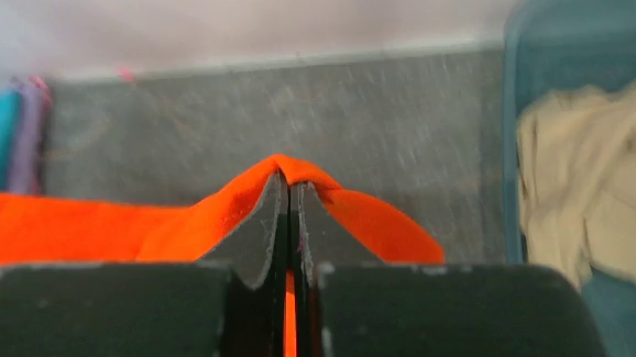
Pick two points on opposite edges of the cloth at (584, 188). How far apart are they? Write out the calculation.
Real span ≈ 18.8 cm
Endpoints: (584, 88), (584, 281)
Span in pixels = 281 − 88 = 193 px
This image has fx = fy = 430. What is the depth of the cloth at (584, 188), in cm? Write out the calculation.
Depth = focal length × real span / span in pixels = 430 × 18.8 / 193 = 41.9 cm
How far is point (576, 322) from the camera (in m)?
0.03
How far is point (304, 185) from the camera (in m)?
0.13
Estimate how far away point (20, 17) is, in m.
0.52
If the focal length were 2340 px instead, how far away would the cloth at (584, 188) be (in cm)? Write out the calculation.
Depth = focal length × real span / span in pixels = 2340 × 18.8 / 193 = 227.9 cm
